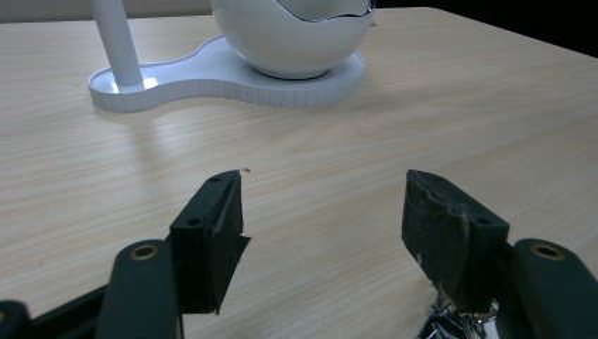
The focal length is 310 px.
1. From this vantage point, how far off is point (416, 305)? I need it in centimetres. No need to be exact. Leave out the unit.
13
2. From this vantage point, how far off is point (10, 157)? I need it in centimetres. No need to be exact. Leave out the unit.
18
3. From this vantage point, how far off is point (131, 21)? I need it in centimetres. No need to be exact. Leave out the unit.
41
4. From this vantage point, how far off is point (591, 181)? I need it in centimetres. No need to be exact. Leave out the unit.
22
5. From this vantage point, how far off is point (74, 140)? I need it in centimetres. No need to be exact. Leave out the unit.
20
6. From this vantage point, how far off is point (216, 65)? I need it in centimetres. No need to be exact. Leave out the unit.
28
